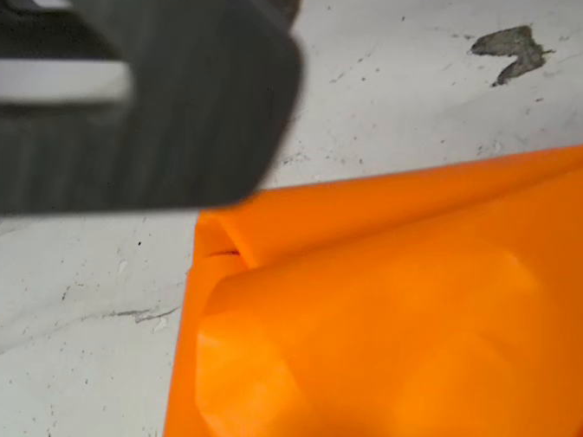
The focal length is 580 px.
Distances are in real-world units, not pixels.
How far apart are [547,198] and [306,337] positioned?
0.039m

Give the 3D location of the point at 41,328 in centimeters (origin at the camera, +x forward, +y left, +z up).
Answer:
(36.4, 16.8, -6.9)

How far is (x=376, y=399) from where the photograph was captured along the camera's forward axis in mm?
94

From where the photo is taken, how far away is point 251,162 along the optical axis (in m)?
0.054

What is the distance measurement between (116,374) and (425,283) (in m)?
0.260

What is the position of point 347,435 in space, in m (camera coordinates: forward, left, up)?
(0.094, -0.008, -0.032)

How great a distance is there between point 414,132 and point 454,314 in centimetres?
20.3

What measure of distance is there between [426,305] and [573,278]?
19mm

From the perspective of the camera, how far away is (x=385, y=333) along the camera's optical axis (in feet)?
0.309

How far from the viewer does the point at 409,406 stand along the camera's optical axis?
0.093 metres

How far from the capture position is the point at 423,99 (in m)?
0.295

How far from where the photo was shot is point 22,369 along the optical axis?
0.358 metres

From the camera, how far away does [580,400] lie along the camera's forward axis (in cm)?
8.8

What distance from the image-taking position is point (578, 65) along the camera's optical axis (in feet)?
0.869

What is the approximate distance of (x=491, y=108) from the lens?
27.5cm

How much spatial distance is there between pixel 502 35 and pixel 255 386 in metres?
0.236

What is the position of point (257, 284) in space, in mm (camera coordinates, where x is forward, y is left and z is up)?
(98, 6, -10)
